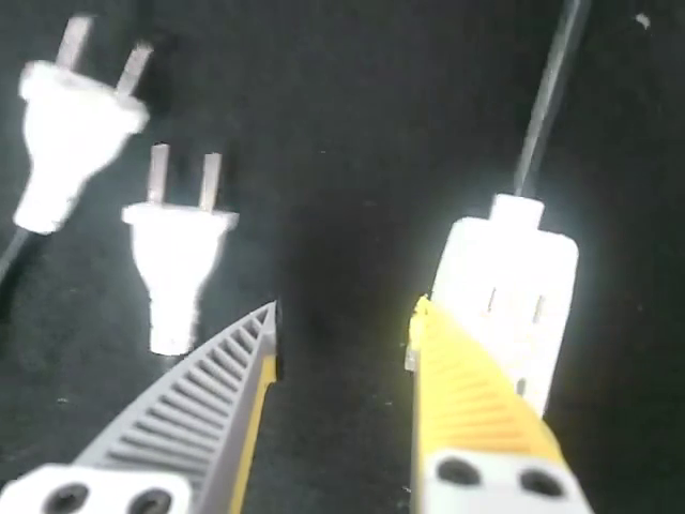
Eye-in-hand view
How far is the point at (261, 138) located from the outlet socket near (514, 283) in inches? 2.9 inches
What distance is the point at (227, 114) from the camera at in inches? 5.0 inches
Which is closer to the camera if you compare the outlet socket near (514, 283) and the point at (387, 472)? the outlet socket near (514, 283)
Need depth of the point at (304, 337) from the camera. Use inches. 5.4 inches
Estimate, in the real 3D scene, the distance from the point at (547, 66) to the point at (679, 462). Use inches. 4.8 inches
